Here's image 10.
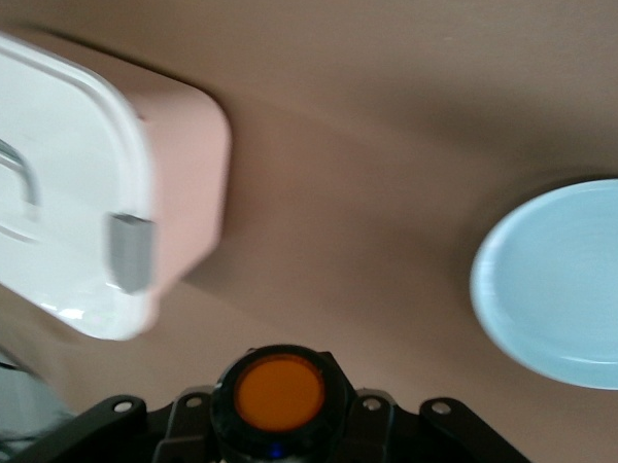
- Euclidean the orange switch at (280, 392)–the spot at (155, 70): 39.9 cm
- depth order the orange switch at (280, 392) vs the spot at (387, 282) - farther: the spot at (387, 282)
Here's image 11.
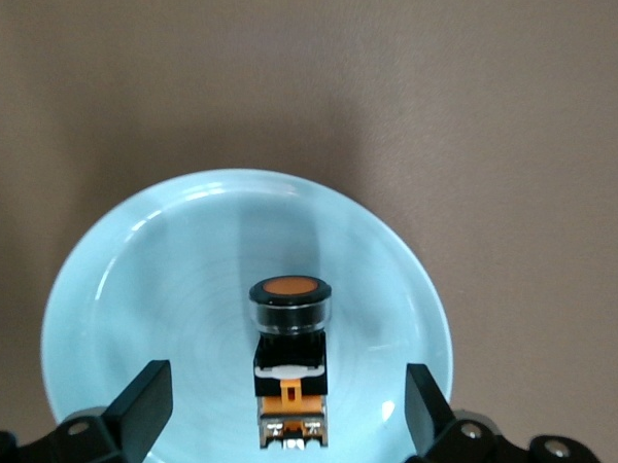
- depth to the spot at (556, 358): 19.3 cm
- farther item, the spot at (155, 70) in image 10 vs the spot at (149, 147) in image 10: the spot at (155, 70) in image 10
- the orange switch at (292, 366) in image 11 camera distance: 15.4 cm
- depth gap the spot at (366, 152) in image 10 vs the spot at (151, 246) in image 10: 5.4 cm
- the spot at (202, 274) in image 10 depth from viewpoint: 50.8 cm
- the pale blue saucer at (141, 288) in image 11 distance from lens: 18.8 cm
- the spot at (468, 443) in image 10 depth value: 9.5 cm
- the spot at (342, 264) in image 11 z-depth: 18.2 cm
